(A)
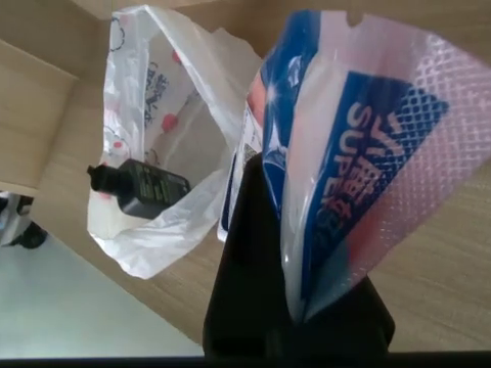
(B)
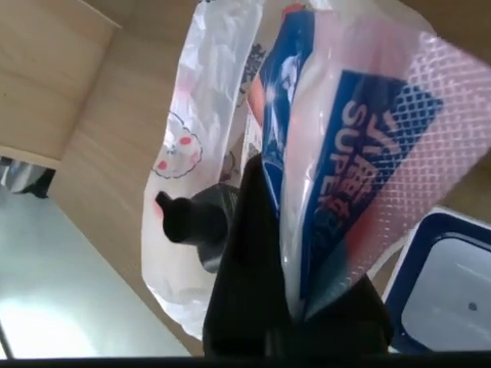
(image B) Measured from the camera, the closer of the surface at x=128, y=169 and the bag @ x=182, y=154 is the bag @ x=182, y=154.
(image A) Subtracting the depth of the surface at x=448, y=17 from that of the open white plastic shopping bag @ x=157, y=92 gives 0.144 meters.
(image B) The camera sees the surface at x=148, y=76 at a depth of 0.506 meters.
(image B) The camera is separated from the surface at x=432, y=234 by 0.201 meters.
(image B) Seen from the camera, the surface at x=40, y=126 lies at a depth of 0.575 meters.
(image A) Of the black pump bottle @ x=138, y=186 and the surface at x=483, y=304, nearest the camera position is the surface at x=483, y=304.
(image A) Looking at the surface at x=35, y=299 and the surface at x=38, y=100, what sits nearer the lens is the surface at x=38, y=100.
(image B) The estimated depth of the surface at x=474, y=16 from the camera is 0.277 meters.
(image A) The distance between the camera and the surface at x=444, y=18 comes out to 0.334 meters.
